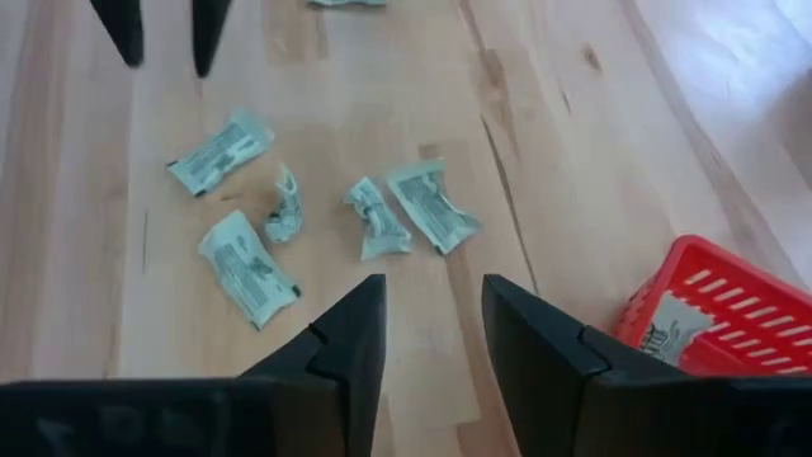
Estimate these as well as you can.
### In OpenGL-style texture coordinates with v = 0 at the bottom of the image, which has the smaller v, the packet seen at x=660, y=333 or the packets seen at x=378, y=218?
the packet

### Seen by the camera, which item is not farther left, the packet seen at x=660, y=333 or the packets seen at x=378, y=218?
the packet

### Would panning the wrist camera slightly right bring the packet seen at x=660, y=333 nearer the image centre?
yes

